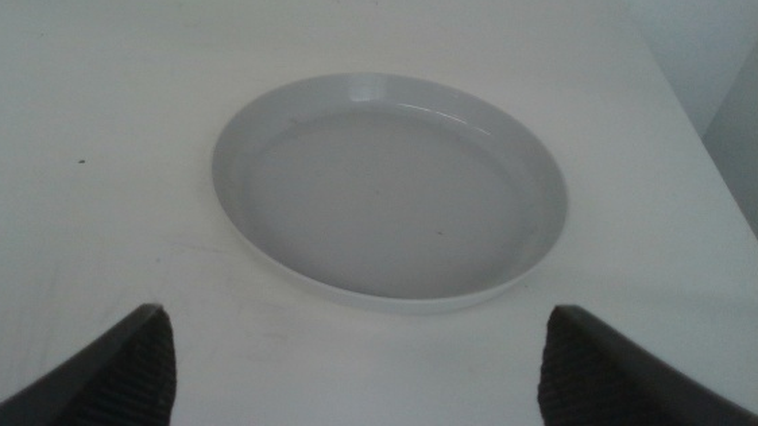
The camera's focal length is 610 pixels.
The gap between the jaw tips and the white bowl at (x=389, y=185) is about 22 cm.
